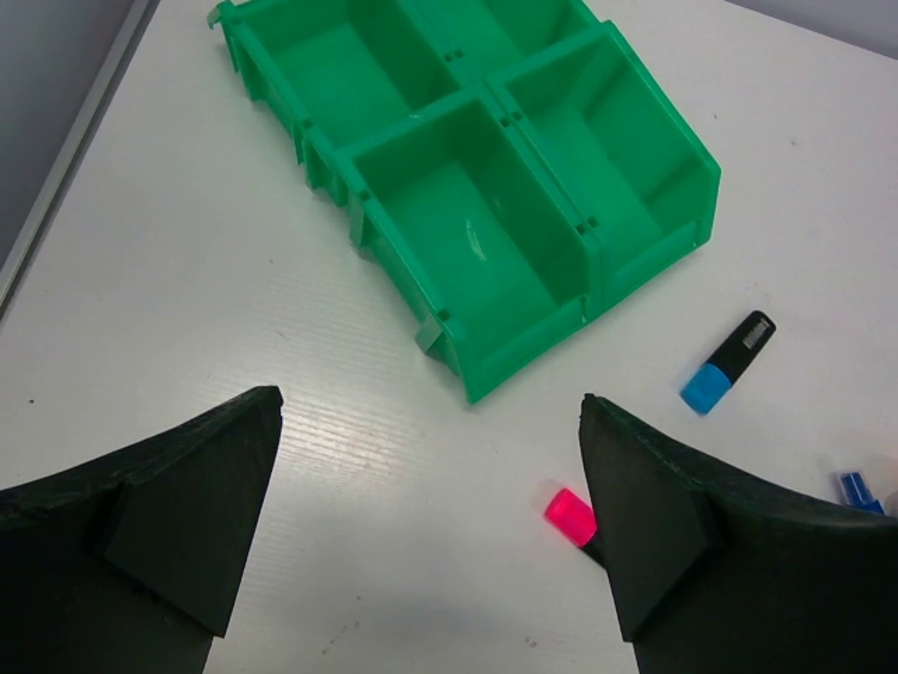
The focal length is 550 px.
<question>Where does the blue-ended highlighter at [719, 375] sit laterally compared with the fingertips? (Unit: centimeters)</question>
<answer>21cm right</answer>
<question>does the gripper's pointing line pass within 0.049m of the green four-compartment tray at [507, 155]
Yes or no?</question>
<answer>no</answer>
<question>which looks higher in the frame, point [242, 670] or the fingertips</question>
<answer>the fingertips</answer>
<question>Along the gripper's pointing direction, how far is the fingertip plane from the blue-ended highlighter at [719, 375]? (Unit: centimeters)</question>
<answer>about 17cm</answer>
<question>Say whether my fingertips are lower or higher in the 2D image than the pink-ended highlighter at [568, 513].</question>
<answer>higher</answer>
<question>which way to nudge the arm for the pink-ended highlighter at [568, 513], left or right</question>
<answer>right</answer>
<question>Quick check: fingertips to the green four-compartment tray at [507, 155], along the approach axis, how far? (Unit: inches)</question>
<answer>about 10in</answer>
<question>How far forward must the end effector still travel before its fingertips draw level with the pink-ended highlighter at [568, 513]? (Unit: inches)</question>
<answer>about 3in</answer>
